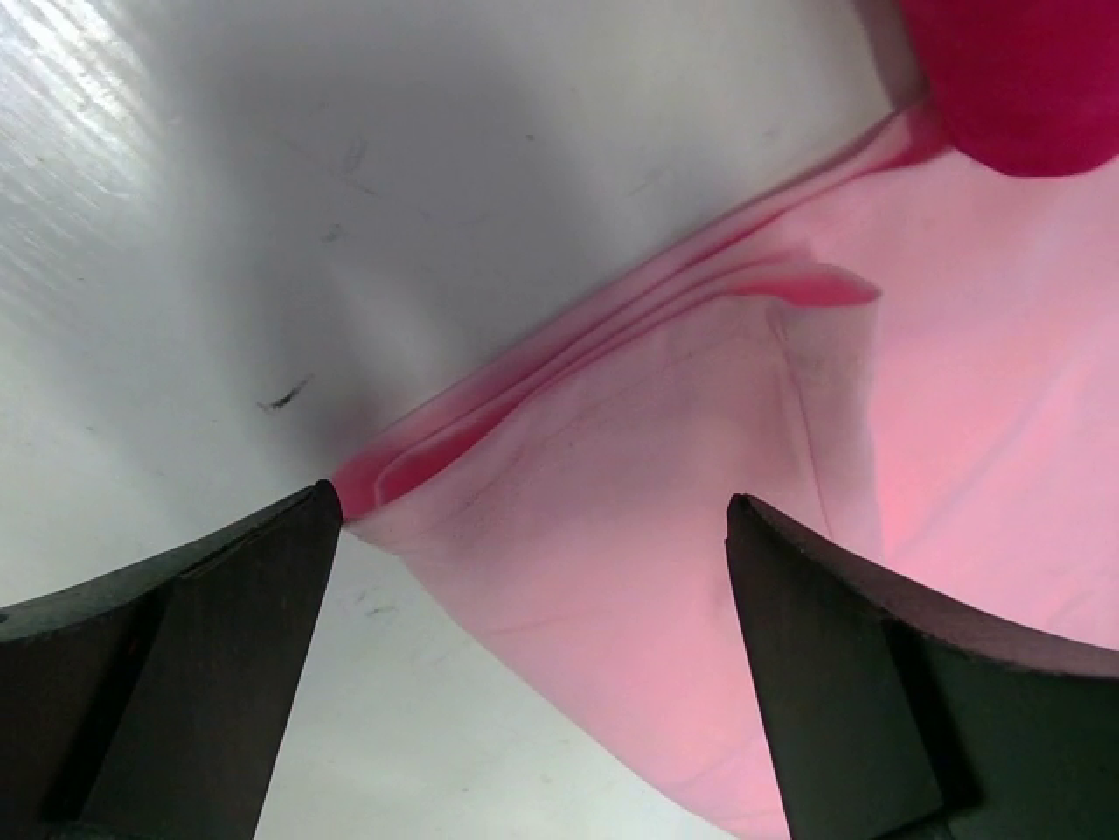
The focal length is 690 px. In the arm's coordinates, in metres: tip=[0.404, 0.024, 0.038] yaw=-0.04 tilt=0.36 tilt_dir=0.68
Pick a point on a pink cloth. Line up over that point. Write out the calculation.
Pink cloth: pixel (553, 494)
Where the gripper would land: (504, 434)
Error right in the image: about 0.013 m
Error up in the image: about -0.024 m
Image right, in the arm's axes = (cos(yaw), sin(yaw)) = (cos(-0.04), sin(-0.04)) = (0.999, -0.040)
Image up, in the arm's axes = (-sin(yaw), cos(yaw)) = (0.040, 0.999)
Move = error right * image right + error up * image up = 0.013 * (0.999, -0.040) + (-0.024) * (0.040, 0.999) = (0.012, -0.024) m
New position = tip + move = (0.404, 0.024) + (0.012, -0.024) = (0.416, 0.000) m
Distance to move = sqrt(0.012^2 + (-0.024)^2) = 0.027 m
Lined up to begin with (within 0.02 m)? 0.027 >= 0.02, so no
